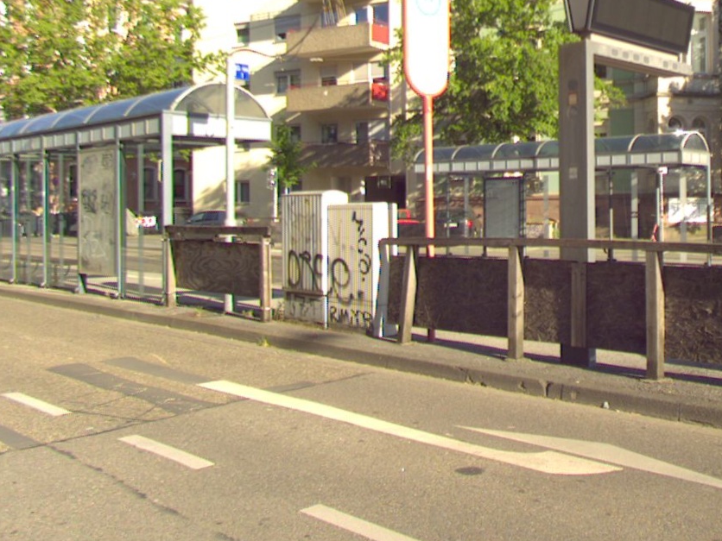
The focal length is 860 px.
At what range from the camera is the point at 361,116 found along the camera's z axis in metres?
42.5

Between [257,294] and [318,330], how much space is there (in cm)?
109

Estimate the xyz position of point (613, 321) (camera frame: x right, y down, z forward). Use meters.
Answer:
(1.97, 0.40, 6.57)

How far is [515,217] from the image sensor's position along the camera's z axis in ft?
73.8

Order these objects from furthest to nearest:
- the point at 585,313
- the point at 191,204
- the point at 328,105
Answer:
the point at 191,204, the point at 328,105, the point at 585,313

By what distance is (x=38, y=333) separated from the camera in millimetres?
11054

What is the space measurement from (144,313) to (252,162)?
36032 millimetres

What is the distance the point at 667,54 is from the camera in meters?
7.66

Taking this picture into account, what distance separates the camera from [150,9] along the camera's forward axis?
4975 cm

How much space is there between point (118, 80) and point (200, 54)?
4956 mm

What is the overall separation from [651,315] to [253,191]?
4189 cm

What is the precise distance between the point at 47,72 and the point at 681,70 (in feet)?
146

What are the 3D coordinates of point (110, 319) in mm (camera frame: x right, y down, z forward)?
(-3190, 596, 12152)

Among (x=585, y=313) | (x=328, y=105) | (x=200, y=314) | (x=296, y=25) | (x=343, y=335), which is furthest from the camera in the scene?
(x=296, y=25)

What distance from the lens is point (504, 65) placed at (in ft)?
99.9

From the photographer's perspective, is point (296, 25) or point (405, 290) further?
point (296, 25)

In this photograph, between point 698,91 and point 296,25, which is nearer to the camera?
point 698,91

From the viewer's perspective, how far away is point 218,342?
32.4 feet

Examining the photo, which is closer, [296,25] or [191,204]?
[296,25]

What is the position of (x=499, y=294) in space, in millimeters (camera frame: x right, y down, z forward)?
(1220, 210, 7511)

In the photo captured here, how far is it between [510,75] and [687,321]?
27016 millimetres

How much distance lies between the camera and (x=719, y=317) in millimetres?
5857

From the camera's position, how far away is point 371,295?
8.88m
